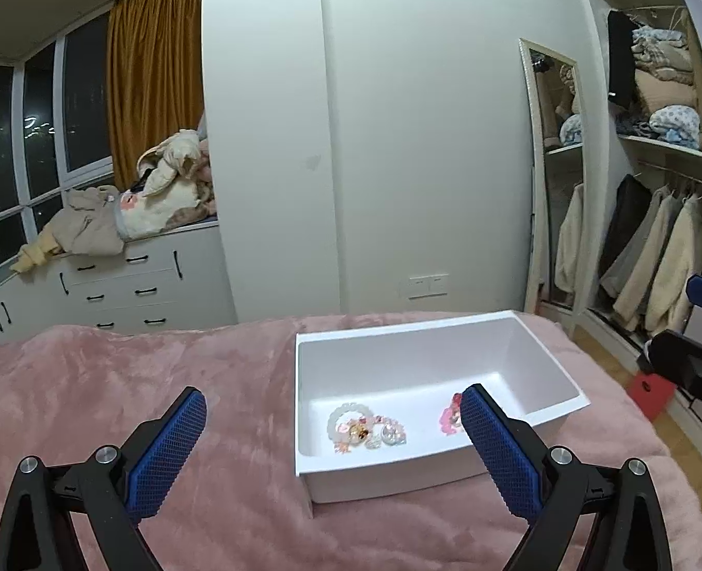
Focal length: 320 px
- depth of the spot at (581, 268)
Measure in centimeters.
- Approximately 142.4 cm.
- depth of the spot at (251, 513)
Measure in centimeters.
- Approximately 24.8 cm.
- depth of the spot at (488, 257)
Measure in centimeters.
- Approximately 128.1 cm.
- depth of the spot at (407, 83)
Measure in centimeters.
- Approximately 94.7 cm.
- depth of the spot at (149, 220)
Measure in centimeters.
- Approximately 118.1 cm.
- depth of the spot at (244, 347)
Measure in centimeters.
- Approximately 50.2 cm.
